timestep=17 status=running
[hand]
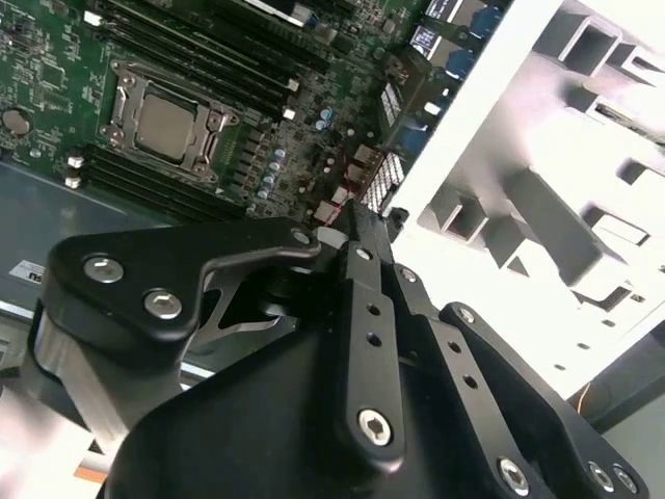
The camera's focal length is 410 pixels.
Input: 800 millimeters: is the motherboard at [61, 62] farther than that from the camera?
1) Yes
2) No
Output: 2
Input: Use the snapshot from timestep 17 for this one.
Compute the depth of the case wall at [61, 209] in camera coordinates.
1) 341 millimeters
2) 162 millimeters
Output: 1
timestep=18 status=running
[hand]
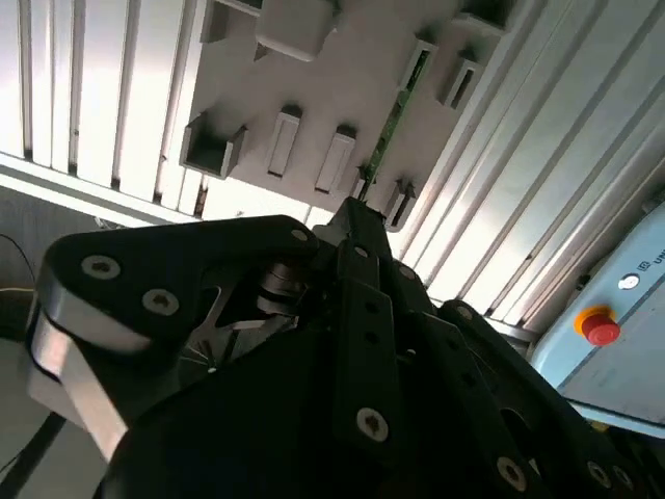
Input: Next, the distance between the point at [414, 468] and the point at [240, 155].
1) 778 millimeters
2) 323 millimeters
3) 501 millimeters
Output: 2
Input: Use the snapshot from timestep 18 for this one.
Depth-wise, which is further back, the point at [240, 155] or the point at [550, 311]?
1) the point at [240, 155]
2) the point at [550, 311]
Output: 2
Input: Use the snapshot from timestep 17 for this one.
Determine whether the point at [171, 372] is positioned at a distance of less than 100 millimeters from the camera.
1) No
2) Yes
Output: 2
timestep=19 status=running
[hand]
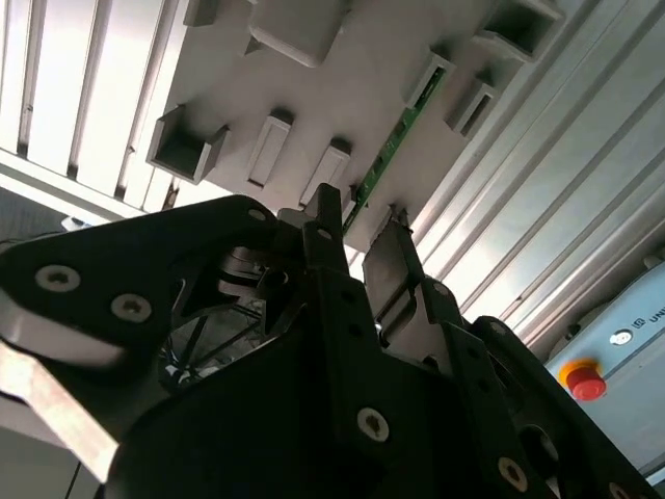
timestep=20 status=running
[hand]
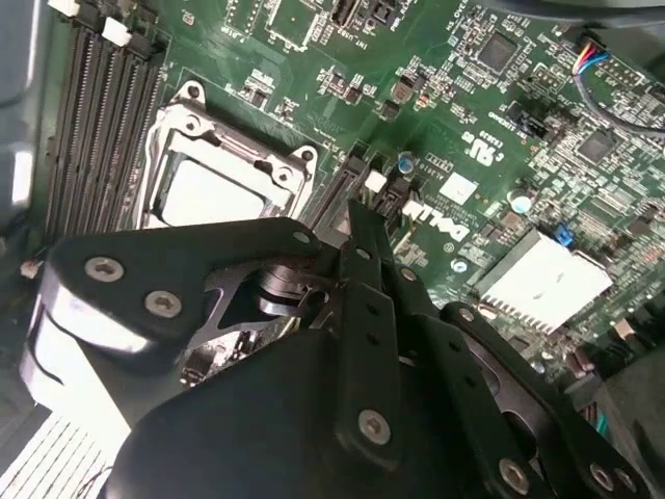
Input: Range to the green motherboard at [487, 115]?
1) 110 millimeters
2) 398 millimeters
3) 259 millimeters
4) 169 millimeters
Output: 4
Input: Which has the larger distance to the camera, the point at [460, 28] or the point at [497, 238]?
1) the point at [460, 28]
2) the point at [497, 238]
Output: 2
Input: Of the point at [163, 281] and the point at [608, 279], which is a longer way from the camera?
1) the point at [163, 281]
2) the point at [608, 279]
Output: 2
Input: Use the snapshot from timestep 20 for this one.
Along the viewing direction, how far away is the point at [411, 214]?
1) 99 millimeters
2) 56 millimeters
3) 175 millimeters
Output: 3
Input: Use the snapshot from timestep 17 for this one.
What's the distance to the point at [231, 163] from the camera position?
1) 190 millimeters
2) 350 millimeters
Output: 2
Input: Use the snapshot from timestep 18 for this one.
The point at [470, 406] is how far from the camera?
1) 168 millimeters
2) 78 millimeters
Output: 2
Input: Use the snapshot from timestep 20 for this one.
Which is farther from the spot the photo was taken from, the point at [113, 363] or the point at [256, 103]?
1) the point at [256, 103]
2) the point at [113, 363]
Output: 1
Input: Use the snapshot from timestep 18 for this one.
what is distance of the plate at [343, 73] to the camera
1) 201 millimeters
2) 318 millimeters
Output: 2
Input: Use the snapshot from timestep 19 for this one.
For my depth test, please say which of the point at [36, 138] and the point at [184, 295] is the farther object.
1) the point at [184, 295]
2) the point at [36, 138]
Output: 2
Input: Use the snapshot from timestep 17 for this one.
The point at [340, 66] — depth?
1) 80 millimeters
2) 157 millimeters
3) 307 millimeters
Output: 3
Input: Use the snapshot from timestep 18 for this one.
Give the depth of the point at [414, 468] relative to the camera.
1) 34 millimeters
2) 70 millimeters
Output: 2
